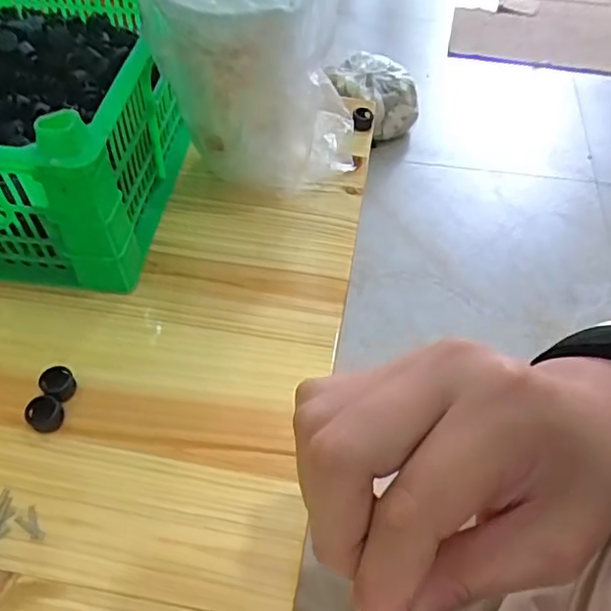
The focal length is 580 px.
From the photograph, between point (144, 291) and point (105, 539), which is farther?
point (144, 291)

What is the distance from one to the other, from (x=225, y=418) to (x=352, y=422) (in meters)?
0.166

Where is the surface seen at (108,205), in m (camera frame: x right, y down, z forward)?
(-0.107, -0.054, 0.313)

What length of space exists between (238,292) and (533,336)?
1.049 metres

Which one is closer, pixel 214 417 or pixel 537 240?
pixel 214 417

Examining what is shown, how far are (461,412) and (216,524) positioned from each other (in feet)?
0.544

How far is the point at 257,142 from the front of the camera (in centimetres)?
37.4

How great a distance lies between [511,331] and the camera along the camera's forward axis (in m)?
1.274

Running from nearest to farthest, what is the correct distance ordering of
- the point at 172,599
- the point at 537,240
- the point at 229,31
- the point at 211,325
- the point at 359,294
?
the point at 172,599 < the point at 229,31 < the point at 211,325 < the point at 359,294 < the point at 537,240

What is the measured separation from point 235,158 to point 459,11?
1.666 metres

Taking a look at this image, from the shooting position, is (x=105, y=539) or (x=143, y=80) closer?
(x=105, y=539)

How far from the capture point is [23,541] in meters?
0.260

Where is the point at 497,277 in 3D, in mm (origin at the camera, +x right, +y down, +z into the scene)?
(457, -67, 1374)

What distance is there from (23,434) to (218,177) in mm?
209

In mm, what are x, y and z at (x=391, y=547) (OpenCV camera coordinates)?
(20, 57, 136)

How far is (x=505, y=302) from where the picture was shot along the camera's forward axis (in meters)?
1.323

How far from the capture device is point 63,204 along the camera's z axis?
298 millimetres

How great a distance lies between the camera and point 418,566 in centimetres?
13.5

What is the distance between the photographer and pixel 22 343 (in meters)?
0.324

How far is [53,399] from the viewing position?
0.294m

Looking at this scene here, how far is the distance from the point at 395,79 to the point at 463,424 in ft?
5.188

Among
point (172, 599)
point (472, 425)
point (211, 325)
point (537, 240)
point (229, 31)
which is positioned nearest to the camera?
point (472, 425)

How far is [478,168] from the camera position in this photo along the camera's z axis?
1580 mm
